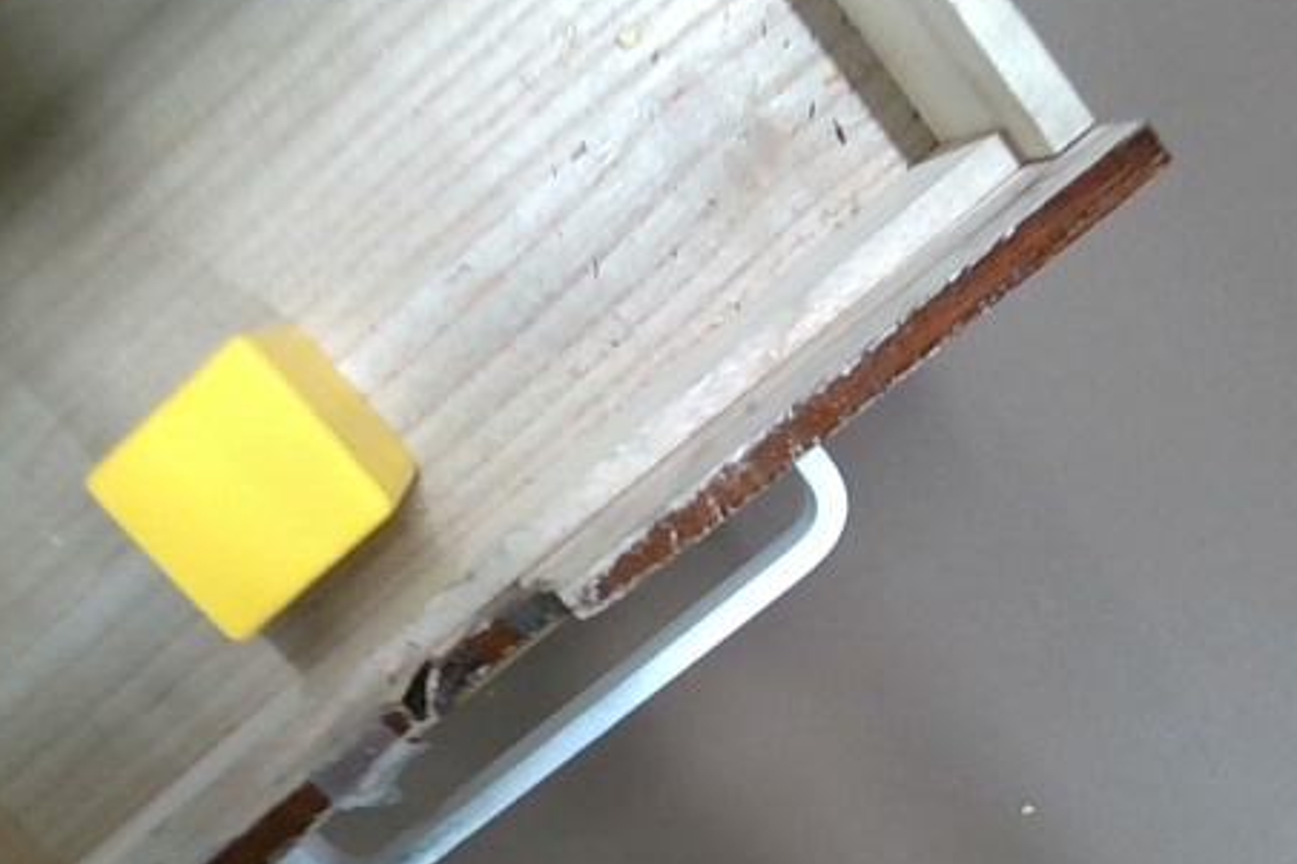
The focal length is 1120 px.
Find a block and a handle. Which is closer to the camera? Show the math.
Block: pixel (251, 483), depth ≈ 23.7 cm
Handle: pixel (604, 701), depth ≈ 27.0 cm
Comparison: 23.7 < 27.0
Closer: block
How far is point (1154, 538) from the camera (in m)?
0.398
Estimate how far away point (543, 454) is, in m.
0.286
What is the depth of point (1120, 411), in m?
0.390
